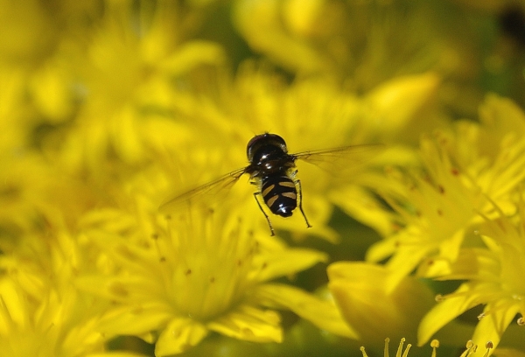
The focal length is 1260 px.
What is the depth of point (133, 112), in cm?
10.4
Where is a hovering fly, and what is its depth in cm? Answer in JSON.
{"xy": [269, 175], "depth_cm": 8.0}
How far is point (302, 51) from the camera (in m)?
0.11
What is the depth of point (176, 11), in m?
0.11
